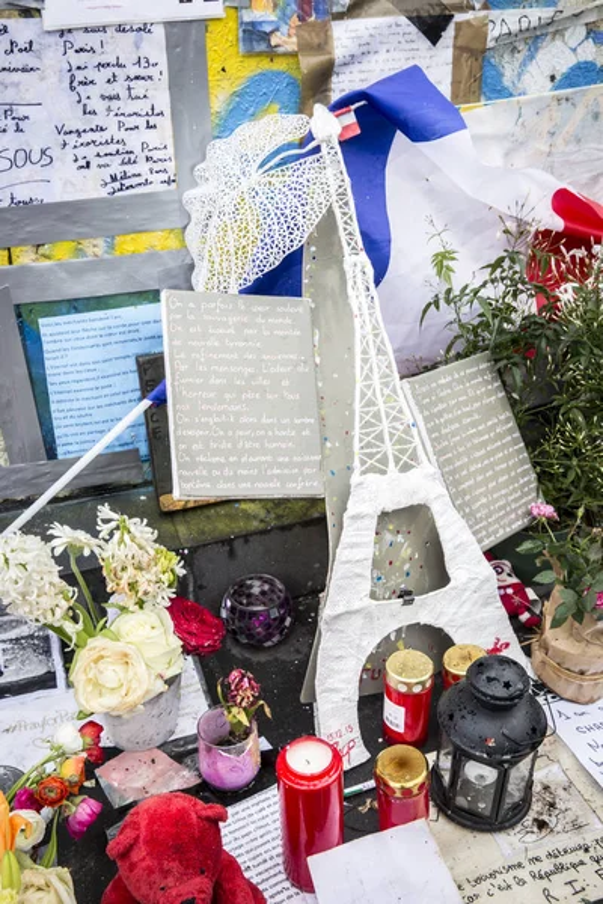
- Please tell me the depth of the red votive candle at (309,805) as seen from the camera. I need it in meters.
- Around 1.28 m
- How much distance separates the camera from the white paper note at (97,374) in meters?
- Around 1.71 m
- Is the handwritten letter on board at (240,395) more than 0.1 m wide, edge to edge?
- Yes
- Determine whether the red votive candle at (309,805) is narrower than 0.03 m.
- No
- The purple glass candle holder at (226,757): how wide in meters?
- Around 0.07 m
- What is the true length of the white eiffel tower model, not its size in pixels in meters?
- Around 0.79 m
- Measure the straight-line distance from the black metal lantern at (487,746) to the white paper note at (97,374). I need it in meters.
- Around 0.75 m
